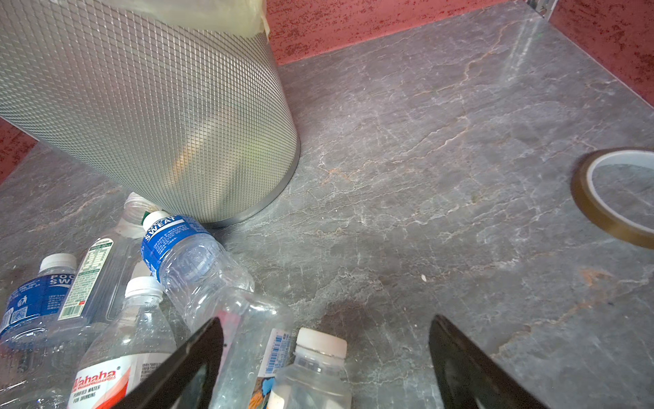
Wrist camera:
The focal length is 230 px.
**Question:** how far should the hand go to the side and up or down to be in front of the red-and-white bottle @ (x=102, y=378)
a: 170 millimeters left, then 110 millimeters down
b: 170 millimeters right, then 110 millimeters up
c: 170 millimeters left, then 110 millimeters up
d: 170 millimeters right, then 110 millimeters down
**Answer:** a

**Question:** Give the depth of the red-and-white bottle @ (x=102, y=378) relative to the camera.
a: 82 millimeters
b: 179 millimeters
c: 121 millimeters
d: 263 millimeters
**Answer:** b

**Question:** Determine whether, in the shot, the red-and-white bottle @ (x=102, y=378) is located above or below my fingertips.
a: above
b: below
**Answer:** b

